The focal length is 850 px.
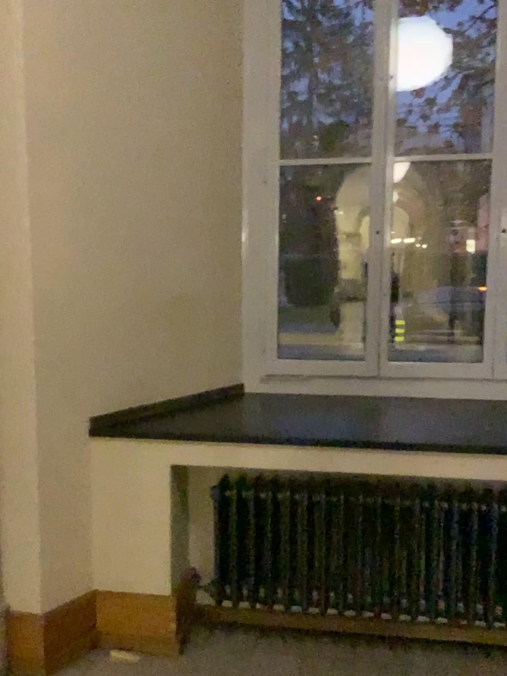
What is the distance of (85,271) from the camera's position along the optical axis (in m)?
3.31

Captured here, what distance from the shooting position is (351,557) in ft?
11.4

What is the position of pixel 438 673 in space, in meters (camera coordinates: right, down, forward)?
(0.70, 1.26, 3.18)

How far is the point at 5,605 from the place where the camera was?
310 centimetres

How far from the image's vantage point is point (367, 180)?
4.12 meters

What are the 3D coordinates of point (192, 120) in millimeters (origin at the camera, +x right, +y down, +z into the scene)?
(-277, -978, 3848)

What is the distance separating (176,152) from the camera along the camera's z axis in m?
3.75

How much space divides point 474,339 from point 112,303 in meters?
1.76

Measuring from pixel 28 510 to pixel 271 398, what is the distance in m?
1.45

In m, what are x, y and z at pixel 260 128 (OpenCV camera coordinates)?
(0.03, -1.00, 4.09)

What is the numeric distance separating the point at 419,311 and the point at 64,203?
1.82 meters

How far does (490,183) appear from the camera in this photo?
13.1ft

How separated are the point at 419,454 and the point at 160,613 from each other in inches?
47.2

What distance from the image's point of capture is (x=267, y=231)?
4151 mm

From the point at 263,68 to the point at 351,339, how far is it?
4.45 ft

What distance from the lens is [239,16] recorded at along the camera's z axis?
4.09 m

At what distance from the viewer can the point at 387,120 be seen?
408 centimetres
